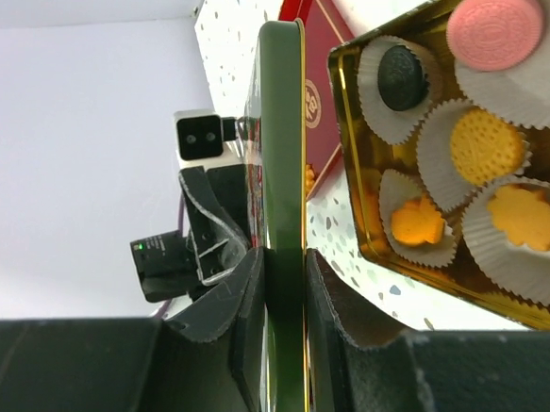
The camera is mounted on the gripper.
Input: Check whether the distance from the camera to the spot at pixel (290,12) is below 30 inches. Answer in JSON.
Output: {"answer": true}
Input: In terms of distance from the camera, does the open tin @ (346,144) exceed the spot at pixel (210,148)? Answer in JSON.
Output: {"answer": false}
Input: the depth at the spot at pixel (171,156)? Give it in inches. Answer in JSON.
Output: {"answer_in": 34.2}
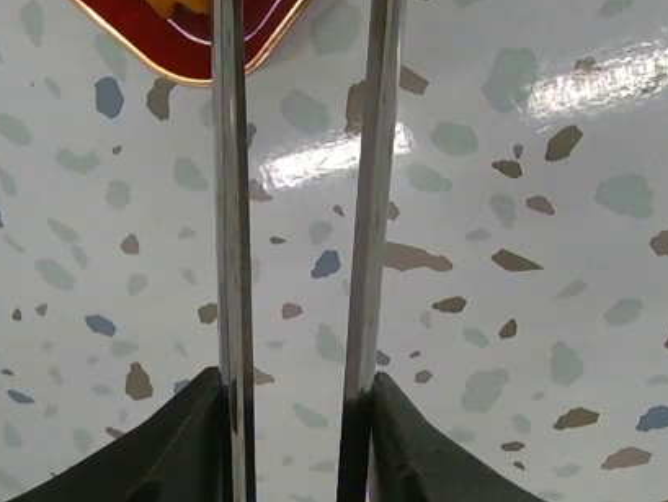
Input: Check whether the distance from the camera to the spot at pixel (263,447) is below 20 inches. Answer in JSON.
Output: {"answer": true}
Input: In terms of distance from the camera, does the spot at pixel (409,260) exceed the spot at pixel (578,129)? Answer in JSON.
Output: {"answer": true}
Input: the depth at the spot at pixel (443,365)? Give it in inches. Answer in JSON.
Output: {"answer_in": 10.5}
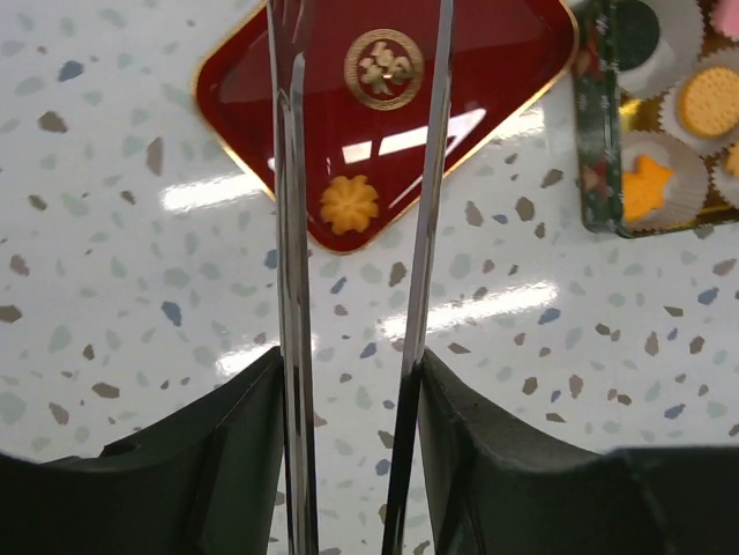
Input: Check whether the distance from the camera to the spot at pixel (335,458) is below 40 inches. Answer in JSON.
Output: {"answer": true}
Input: In terms of distance from the camera, does the spot at pixel (671,399) exceed the spot at pixel (699,177)? Answer in JSON.
Output: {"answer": true}
Input: the depth at the glossy red gold-rimmed tray @ (497,58)? Give it in inches. Answer in JSON.
Output: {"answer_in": 12.7}
